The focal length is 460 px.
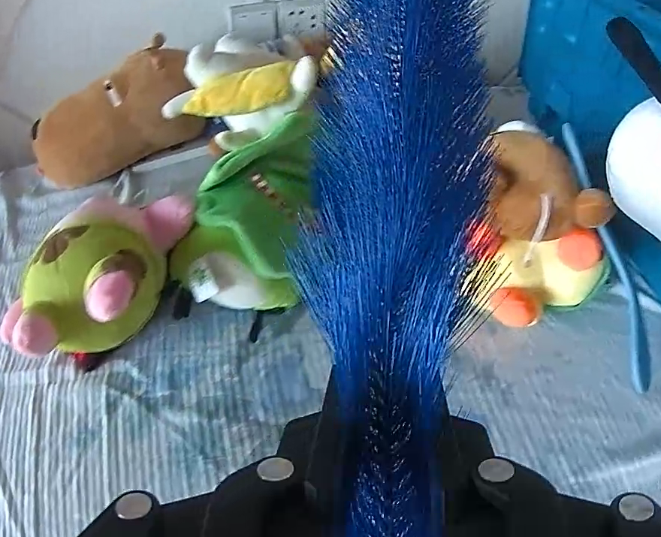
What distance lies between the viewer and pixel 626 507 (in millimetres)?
58

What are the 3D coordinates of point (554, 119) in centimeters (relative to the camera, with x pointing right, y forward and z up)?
(30.3, 55.5, 20.5)

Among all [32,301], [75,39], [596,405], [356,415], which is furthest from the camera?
[75,39]

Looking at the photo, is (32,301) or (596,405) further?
(596,405)

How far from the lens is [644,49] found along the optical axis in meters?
0.098

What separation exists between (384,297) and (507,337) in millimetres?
383

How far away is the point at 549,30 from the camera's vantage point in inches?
20.18

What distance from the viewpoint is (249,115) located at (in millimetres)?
484

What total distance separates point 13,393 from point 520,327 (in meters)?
0.535

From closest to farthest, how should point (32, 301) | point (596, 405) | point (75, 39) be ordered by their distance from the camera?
1. point (32, 301)
2. point (596, 405)
3. point (75, 39)

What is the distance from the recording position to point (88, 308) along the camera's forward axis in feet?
1.061

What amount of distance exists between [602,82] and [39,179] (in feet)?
2.753

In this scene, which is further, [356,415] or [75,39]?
[75,39]

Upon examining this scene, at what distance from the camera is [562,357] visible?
16.71 inches

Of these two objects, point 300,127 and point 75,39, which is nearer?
point 300,127

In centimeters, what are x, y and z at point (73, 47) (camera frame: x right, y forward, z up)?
(-45.3, 63.8, 37.1)

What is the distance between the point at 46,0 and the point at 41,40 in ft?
0.241

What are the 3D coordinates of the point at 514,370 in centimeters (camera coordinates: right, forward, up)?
(17.8, 41.9, -10.1)

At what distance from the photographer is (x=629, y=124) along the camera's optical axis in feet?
0.366

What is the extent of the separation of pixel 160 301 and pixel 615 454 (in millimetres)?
494

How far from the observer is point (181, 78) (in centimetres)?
57.4

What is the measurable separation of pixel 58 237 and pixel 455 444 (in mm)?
392

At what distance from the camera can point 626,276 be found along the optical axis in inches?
15.00
